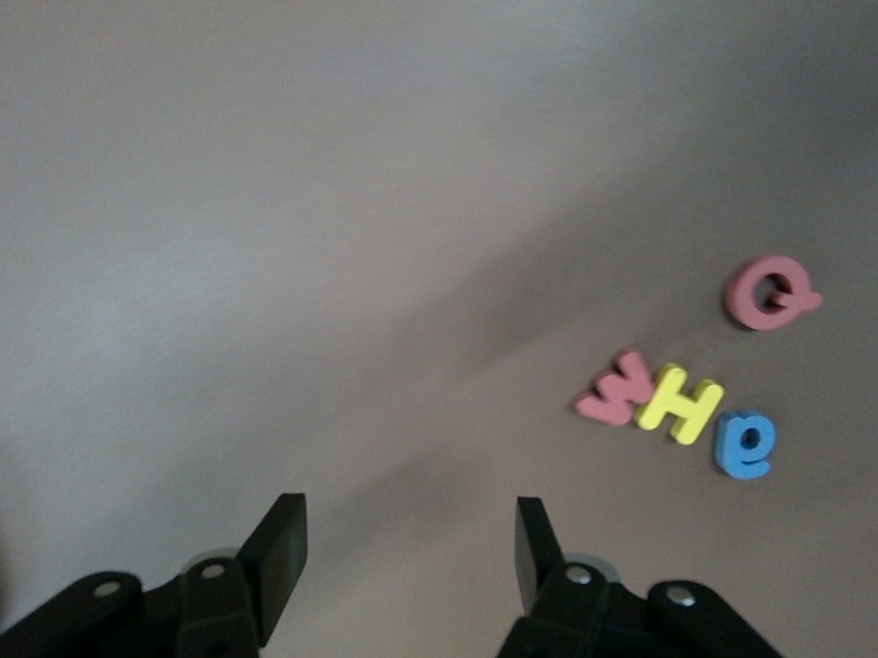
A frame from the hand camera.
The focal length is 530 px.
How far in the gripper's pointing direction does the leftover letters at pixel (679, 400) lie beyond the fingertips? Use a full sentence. In the gripper's forward direction, the gap from the tips to the leftover letters at pixel (679, 400) measures 8.1 cm.
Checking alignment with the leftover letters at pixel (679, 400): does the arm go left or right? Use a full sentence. For alignment with the leftover letters at pixel (679, 400), the direction of travel is right.
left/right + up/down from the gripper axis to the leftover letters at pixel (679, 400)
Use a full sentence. Move the gripper 11.8 cm to the right and 2.5 cm up.
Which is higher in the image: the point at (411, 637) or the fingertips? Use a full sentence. In the image, the fingertips appear higher than the point at (411, 637).
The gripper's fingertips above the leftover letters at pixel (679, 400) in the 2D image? No.
